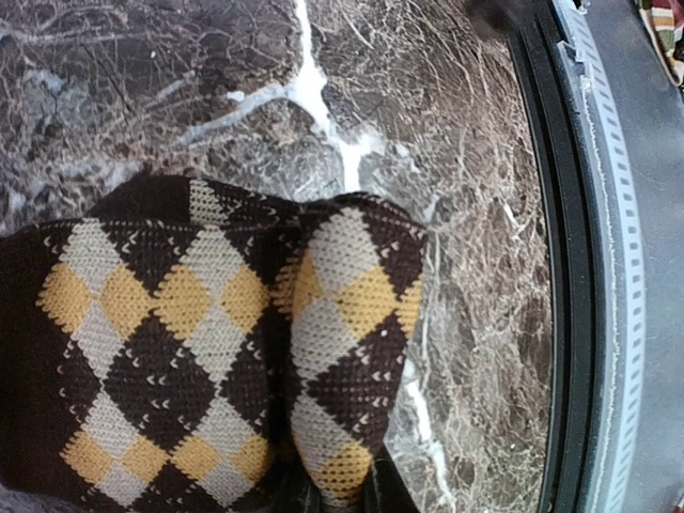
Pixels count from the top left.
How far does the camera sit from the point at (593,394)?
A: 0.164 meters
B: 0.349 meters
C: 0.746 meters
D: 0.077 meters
A

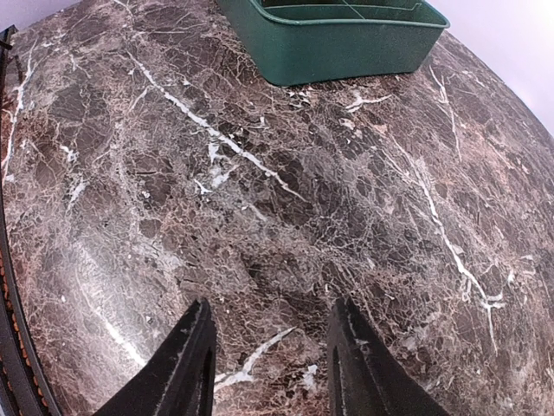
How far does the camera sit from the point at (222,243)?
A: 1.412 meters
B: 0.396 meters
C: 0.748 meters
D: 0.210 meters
D

